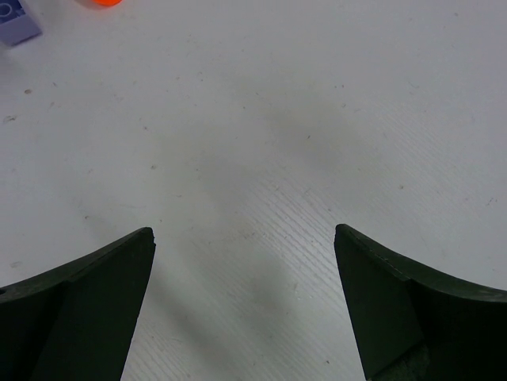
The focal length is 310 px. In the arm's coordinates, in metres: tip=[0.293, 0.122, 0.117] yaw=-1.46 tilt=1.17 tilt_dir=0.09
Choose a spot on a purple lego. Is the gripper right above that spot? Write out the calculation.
Purple lego: pixel (18, 27)
Spot straight below the gripper: (241, 253)
Gap right in the image ≈ -0.188 m
Gap up in the image ≈ 0.184 m
Image right, in the arm's axes = (cos(yaw), sin(yaw)) = (cos(-1.46), sin(-1.46)) = (0.111, -0.994)
Image up, in the arm's axes = (-sin(yaw), cos(yaw)) = (0.994, 0.111)
Move = gap right × image right + gap up × image up = -0.188 × (0.111, -0.994) + 0.184 × (0.994, 0.111) = (0.162, 0.207) m
Target = tip + move = (0.293, 0.122) + (0.162, 0.207) = (0.455, 0.329) m
Length of the move = √(0.162² + 0.207²) = 0.263 m
Lined up (within 0.02 m)? 0.263 ≥ 0.02, so no
